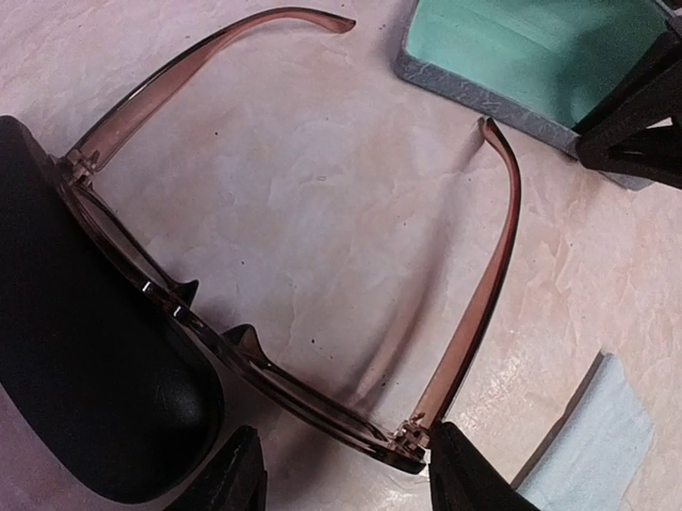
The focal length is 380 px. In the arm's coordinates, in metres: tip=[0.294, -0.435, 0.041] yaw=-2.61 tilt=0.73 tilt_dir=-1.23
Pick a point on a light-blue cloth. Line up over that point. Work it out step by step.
Light-blue cloth: at (586, 471)
Going straight down, the gripper lands at: (332, 424)
Offset right in the image ≈ 0.124 m
Offset up in the image ≈ -0.042 m
Image right, in the arm's axes = (cos(yaw), sin(yaw)) = (cos(-2.61), sin(-2.61)) = (-0.862, -0.507)
Image up, in the arm's axes = (-sin(yaw), cos(yaw)) = (0.507, -0.862)
Move = offset right * image right + offset up * image up = 0.124 * (-0.862, -0.507) + (-0.042) * (0.507, -0.862) = (-0.128, -0.027) m
Target = tip + move = (0.294, -0.435) + (-0.128, -0.027) = (0.166, -0.462) m
Length of the move = sqrt((-0.128)^2 + (-0.027)^2) = 0.131 m
Lined up to begin with (within 0.02 m)? 0.131 >= 0.02, so no
